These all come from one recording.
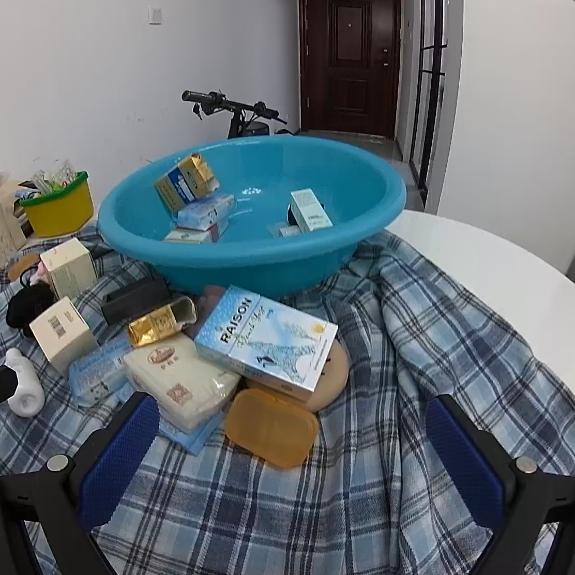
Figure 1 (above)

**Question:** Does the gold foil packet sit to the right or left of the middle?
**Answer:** left

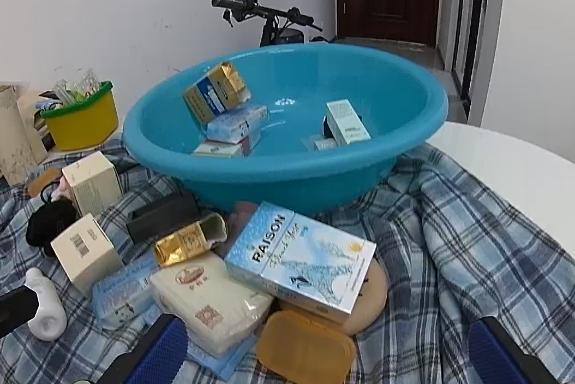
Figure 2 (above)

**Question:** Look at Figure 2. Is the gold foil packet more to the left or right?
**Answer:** left

